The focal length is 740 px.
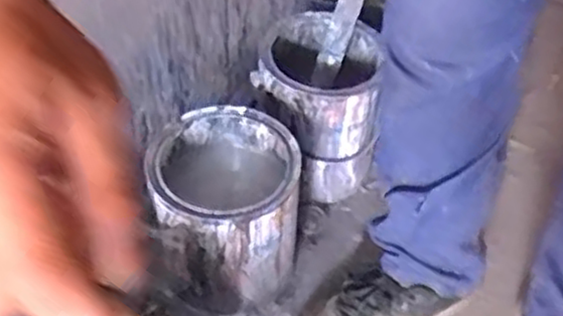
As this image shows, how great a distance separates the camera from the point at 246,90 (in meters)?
1.185

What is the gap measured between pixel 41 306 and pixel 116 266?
0.028 meters

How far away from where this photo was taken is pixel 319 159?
0.986m

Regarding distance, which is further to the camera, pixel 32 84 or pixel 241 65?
pixel 241 65

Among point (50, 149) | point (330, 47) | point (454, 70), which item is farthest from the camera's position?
point (330, 47)

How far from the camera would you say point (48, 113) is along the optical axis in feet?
0.780

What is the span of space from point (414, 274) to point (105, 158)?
25.01 inches

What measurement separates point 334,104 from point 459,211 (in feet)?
0.710

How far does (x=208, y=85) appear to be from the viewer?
1.093 metres

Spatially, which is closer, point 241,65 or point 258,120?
point 258,120

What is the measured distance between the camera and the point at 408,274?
834 mm

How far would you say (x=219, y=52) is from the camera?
1.089m

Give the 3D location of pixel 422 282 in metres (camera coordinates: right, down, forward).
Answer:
(0.163, 0.144, 0.838)

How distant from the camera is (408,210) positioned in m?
0.786

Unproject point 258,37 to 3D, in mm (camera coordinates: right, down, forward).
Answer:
(-35, -189, 1186)

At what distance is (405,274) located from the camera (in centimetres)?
83.5

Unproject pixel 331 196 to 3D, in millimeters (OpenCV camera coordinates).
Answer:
(72, 55, 1046)

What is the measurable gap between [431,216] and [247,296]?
0.810 feet

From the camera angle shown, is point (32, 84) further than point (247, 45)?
No

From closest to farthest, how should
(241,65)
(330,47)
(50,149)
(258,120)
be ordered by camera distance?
(50,149) < (258,120) < (330,47) < (241,65)

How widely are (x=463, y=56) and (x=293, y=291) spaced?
431 mm

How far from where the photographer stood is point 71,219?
0.233 meters

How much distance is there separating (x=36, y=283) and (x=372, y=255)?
2.665 ft
